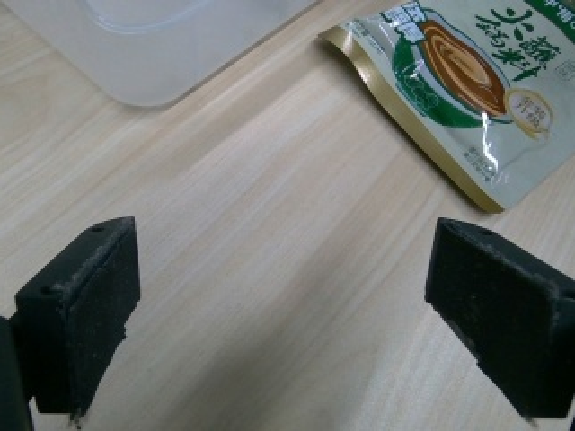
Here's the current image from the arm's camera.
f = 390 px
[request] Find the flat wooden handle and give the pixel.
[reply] I can't find the flat wooden handle in this picture.
[request] Where in the image can you see a packet?
[reply] <487, 81>
[request] I need the actual distance from pixel <302, 236> to pixel <428, 139>, not the on-screen one. Tell me briefly.
[reply] ~8.2cm
